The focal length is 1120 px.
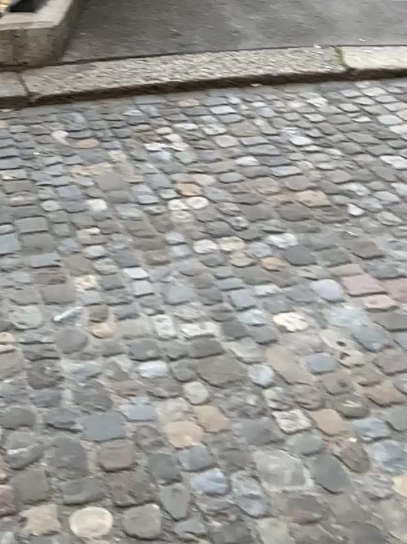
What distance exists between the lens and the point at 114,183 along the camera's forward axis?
3828mm

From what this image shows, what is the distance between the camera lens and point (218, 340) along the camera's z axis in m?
2.89

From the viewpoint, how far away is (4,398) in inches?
105

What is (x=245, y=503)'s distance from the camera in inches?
91.3

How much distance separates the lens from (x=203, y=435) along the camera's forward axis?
2.53m

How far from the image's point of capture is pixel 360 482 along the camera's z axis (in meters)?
2.38

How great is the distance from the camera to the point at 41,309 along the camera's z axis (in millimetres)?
3036

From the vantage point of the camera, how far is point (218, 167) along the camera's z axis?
3.95m

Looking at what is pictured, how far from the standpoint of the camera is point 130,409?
8.61 feet
